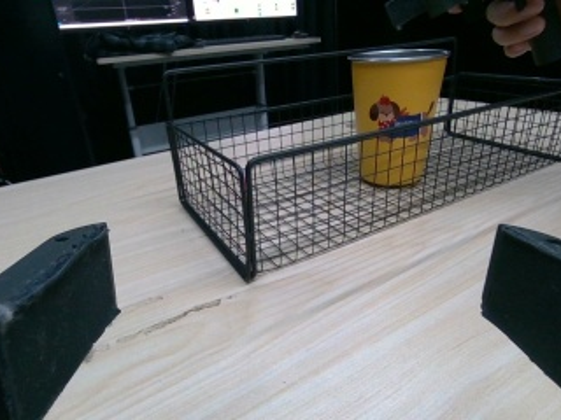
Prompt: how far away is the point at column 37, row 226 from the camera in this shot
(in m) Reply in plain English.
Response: Looks like 0.329 metres.

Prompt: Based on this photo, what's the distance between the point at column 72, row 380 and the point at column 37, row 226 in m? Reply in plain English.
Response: Best guess: 0.204 metres.

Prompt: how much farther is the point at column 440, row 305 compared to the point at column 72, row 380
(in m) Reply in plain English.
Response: Looks like 0.037 metres.

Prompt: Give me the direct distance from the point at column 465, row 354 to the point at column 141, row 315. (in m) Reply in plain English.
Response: I get 0.172 metres.

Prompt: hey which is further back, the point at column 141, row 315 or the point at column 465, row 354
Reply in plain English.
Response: The point at column 141, row 315, it's more distant.

